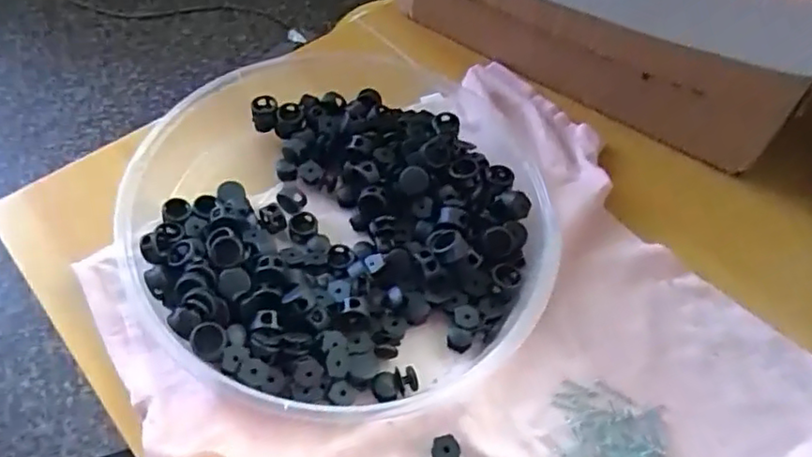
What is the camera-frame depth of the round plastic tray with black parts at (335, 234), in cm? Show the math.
Edge pixels: (114, 234), (559, 234)
Real size across the view ≈ 25.5 cm
Size in the image = 559 − 114 = 445 px
Focal length ≈ 650 px
Distance = focal length × real size / size in the image = 650 × 25.5 / 445 = 37.2 cm
